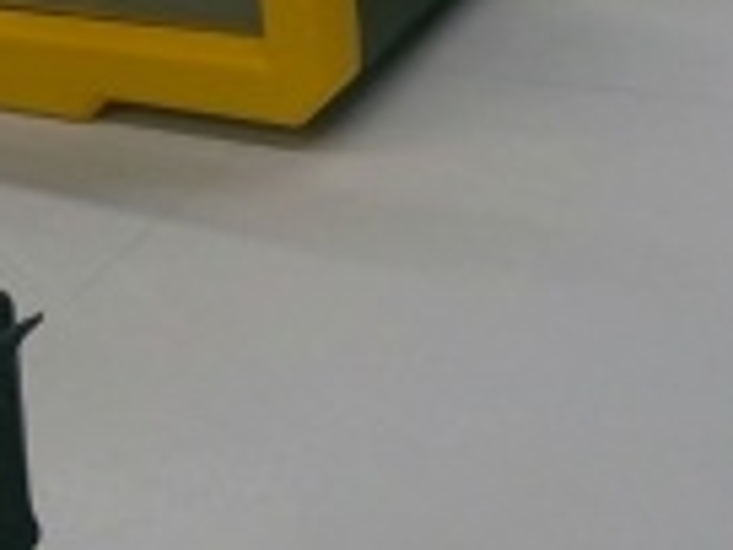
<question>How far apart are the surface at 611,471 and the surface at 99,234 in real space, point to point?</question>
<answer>13.5 centimeters</answer>
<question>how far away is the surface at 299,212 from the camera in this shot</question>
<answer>27.7 centimeters</answer>
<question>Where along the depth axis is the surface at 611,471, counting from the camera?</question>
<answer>20.0 centimeters</answer>
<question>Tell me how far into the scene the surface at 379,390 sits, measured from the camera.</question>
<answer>22.1 centimeters</answer>
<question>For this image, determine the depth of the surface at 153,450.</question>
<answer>21.0 centimeters</answer>
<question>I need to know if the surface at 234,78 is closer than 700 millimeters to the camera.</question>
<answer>Yes</answer>
